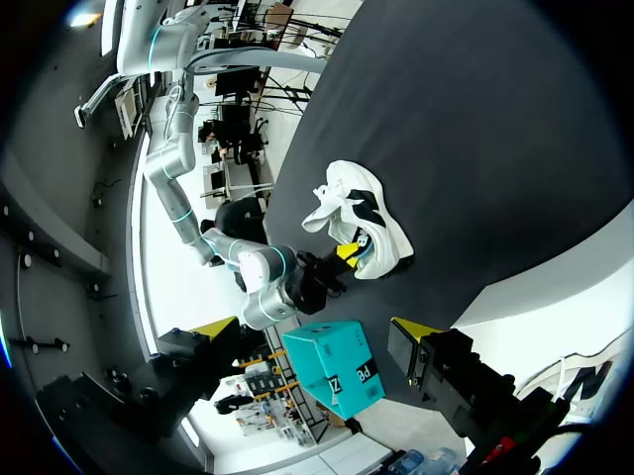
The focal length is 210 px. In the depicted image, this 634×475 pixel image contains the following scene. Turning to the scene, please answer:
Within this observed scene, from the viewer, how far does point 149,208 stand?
115.03 inches

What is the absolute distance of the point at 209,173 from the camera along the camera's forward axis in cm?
342.5

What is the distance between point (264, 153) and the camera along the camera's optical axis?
341.1 centimetres

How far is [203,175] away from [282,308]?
155.90 inches

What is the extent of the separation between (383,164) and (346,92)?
8.99 inches

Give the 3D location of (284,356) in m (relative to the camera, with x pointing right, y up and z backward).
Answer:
(-0.492, -1.856, -3.014)

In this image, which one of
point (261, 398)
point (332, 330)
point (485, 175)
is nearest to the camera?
point (485, 175)

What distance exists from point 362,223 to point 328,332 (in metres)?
0.354

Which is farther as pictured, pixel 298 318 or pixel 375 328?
pixel 298 318

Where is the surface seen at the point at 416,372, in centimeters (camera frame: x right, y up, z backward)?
(3.9, -5.0, -6.2)

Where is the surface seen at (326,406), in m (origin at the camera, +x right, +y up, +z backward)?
(0.039, -0.570, -0.564)

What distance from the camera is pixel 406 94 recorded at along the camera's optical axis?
0.293 m

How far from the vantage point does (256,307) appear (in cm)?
51.5

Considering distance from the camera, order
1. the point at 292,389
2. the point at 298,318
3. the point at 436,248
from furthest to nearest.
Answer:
1. the point at 292,389
2. the point at 298,318
3. the point at 436,248

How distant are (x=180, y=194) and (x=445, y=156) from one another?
2.507ft

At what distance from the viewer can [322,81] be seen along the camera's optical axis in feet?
1.602

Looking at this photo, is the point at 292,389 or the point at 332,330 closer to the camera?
the point at 332,330

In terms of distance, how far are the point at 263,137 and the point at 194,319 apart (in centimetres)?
328.7

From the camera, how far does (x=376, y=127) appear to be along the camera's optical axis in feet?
1.253

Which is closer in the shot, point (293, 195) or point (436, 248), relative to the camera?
point (436, 248)

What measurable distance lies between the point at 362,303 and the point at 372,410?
8.119ft

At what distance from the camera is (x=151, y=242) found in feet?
9.129

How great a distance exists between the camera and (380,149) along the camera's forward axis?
39.1 cm
